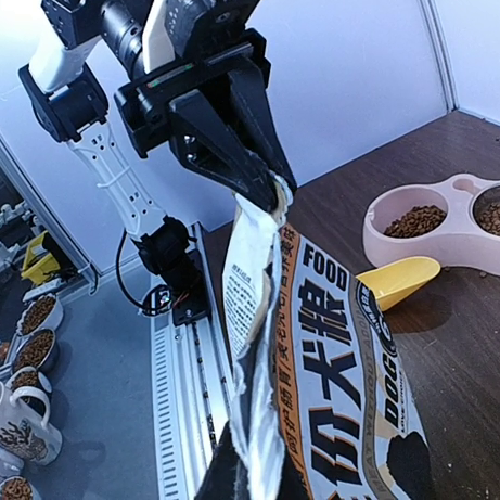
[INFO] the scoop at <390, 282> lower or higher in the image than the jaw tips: Higher
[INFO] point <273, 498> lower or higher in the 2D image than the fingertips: Lower
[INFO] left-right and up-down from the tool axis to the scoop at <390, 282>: Right 7.0 in, down 5.5 in
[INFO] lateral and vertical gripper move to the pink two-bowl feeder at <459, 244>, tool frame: Right 11.0 in, down 3.8 in
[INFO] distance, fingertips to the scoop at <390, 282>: 15.3 in
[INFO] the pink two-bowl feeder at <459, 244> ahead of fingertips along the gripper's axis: 13.1 in
